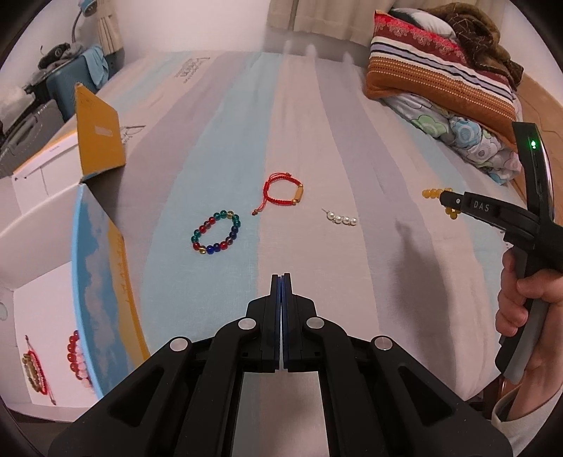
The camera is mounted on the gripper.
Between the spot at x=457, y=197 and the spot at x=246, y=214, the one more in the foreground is the spot at x=457, y=197.
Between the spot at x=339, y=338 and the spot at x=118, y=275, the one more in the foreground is the spot at x=339, y=338.
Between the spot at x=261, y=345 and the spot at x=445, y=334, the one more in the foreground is the spot at x=261, y=345.
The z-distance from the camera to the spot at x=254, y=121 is 46.1 cm.
